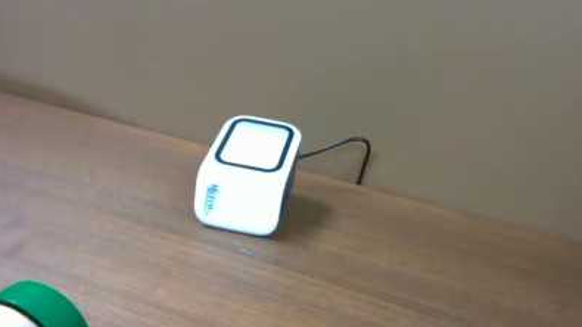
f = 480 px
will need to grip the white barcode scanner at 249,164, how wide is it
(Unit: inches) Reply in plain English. I'd put it at 3.6 in.
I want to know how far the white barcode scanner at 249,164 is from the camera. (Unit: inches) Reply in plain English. Close to 19.5 in.
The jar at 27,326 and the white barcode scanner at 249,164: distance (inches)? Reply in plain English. About 10.6 in apart.
